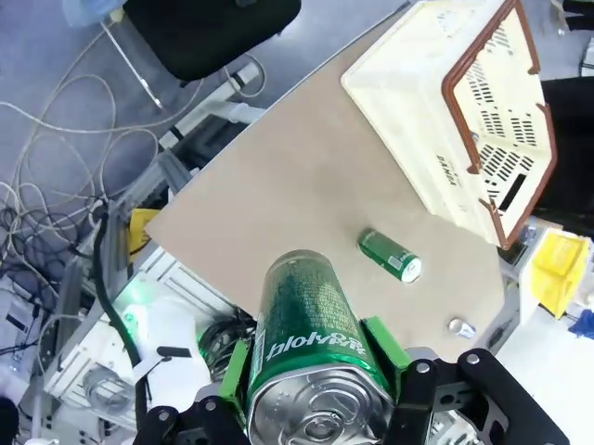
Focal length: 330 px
the spot at pixel [425, 381] depth from viewpoint (cm): 9
the spot at pixel [234, 396] camera distance (cm): 10
sensor-to-spot at pixel [268, 56] distance (cm): 126
range to the spot at pixel [482, 292] (cm): 102
farther object (the spot at pixel [393, 330] | the spot at pixel [476, 122]): spot at pixel [393, 330]
the spot at pixel [63, 67] depth (cm): 94
